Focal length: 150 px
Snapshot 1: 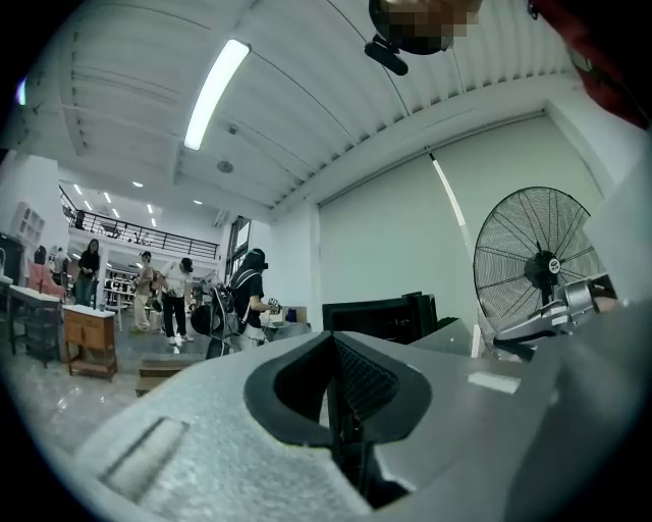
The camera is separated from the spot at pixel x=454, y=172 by 1.2 m.
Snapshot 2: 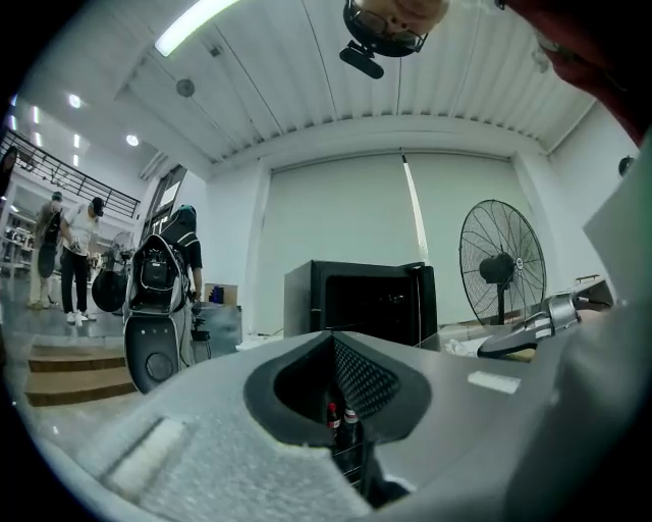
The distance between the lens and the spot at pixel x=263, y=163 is 1.8 m.
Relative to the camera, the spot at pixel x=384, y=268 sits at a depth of 0.4 m.
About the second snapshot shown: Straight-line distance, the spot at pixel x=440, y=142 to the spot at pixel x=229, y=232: 2.8 m.
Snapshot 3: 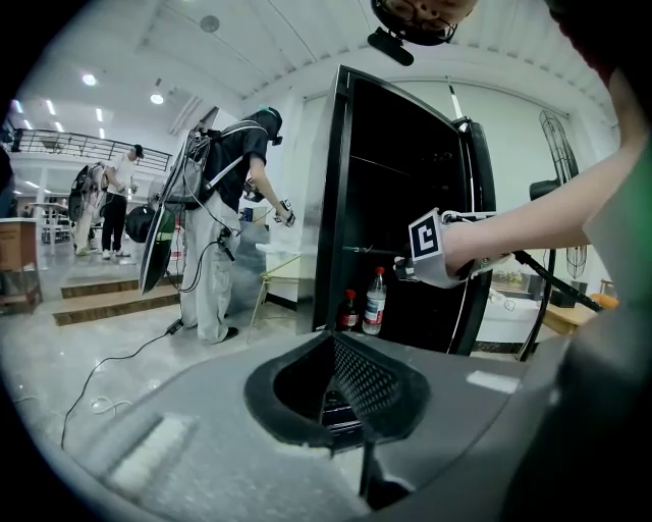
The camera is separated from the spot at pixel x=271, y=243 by 1.5 m.
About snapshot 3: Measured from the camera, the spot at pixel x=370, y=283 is 0.5 m away.
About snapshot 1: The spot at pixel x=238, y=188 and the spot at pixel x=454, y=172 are 3.1 m apart.
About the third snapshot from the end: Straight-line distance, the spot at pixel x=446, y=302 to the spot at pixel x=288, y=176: 2.6 m.
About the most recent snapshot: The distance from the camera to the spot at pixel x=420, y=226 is 0.2 m.
